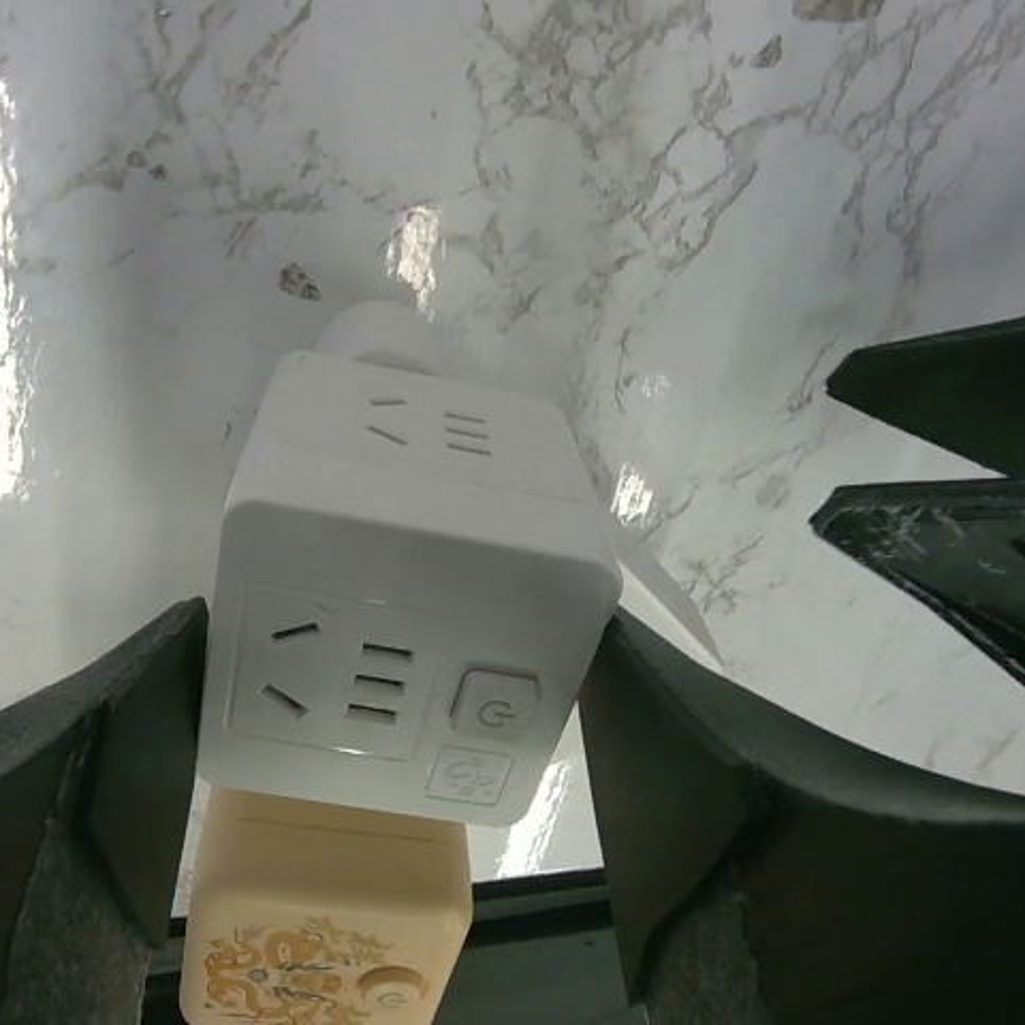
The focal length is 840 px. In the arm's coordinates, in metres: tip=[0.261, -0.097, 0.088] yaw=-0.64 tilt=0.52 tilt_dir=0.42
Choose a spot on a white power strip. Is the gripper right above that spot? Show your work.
White power strip: pixel (417, 577)
Spot straight below the gripper: (393, 620)
Error right in the image ≈ -0.004 m
Error up in the image ≈ 0.022 m
Image right, in the arm's axes = (cos(yaw), sin(yaw)) = (cos(-0.64), sin(-0.64)) = (0.802, -0.597)
Image up, in the arm's axes = (-sin(yaw), cos(yaw)) = (0.597, 0.802)
Move = error right · image right + error up · image up = -0.004 · (0.802, -0.597) + 0.022 · (0.597, 0.802) = (0.010, 0.020) m
New position = tip + move = (0.261, -0.097) + (0.010, 0.020) = (0.271, -0.077) m
Length of the move = √(0.010² + 0.020²) = 0.022 m
Lined up (within 0.02 m)? 0.022 ≥ 0.02, so no
